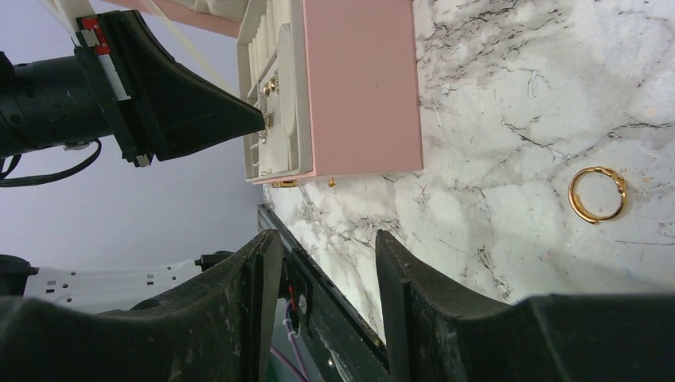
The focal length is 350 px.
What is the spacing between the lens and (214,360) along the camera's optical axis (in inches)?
2.80

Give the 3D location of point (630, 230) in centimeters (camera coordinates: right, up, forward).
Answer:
(10.7, -1.4, 12.5)

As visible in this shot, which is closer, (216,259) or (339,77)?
(339,77)

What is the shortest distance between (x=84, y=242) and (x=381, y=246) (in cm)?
79.1

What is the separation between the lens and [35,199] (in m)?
0.65

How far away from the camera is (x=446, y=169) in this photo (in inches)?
8.44

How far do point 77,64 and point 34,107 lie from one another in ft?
0.12

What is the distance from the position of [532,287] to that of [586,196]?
0.171 feet

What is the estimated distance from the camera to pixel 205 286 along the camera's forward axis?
85mm

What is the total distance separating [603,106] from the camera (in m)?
0.13

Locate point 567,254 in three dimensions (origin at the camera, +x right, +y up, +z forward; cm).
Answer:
(9.8, -2.6, 14.8)

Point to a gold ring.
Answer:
(597, 194)

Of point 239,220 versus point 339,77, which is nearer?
point 339,77

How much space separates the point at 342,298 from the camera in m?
0.40

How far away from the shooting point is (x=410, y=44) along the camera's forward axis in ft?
0.76

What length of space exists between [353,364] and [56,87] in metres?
0.35

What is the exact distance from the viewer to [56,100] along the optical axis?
221 millimetres

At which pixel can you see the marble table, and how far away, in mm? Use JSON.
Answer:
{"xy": [493, 95], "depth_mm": 177}

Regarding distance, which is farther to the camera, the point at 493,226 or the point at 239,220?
the point at 239,220
